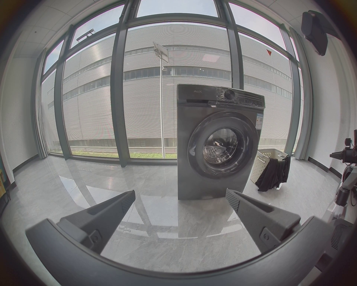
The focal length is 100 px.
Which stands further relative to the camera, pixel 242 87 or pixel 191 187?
pixel 242 87

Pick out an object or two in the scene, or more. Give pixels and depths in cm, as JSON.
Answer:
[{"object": "machine", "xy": [219, 142], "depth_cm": 63.4}]

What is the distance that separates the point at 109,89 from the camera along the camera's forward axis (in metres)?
1.02

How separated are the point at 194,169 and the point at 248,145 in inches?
15.21

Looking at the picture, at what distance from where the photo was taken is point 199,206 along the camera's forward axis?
659 mm

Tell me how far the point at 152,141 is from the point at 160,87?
2.238 feet

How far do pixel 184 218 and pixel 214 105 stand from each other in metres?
0.75

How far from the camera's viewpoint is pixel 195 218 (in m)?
0.56

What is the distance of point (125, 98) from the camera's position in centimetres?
107.0

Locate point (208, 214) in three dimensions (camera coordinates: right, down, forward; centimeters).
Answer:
(22.0, 52.3, 58.6)

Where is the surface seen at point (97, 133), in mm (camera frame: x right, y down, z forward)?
(-1224, -138, 1207)

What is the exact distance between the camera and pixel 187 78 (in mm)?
1011

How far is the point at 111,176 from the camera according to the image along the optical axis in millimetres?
978

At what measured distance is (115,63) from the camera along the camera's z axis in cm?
79.1

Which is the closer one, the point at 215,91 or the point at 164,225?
the point at 215,91

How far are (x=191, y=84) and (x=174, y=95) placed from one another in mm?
670

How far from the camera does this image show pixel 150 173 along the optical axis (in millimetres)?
1081

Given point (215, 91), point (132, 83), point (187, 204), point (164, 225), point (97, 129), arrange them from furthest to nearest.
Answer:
1. point (97, 129)
2. point (132, 83)
3. point (187, 204)
4. point (164, 225)
5. point (215, 91)
